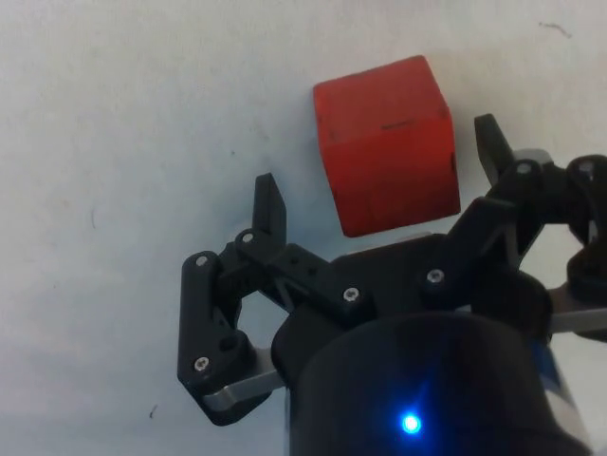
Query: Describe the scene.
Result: A black robotic gripper with two open fingers reaches over a pale, nearly white surface. A red cube with a few dark scuffs sits near the fingertips. A bright blue light glows on the gripper's body.
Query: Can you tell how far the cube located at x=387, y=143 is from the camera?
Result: Maybe 8.3 inches.
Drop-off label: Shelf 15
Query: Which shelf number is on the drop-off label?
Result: 15
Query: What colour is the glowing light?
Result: Bright blue
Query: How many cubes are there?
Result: One
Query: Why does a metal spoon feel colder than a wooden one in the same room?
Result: Metal conducts heat away from your hand faster than wood does.
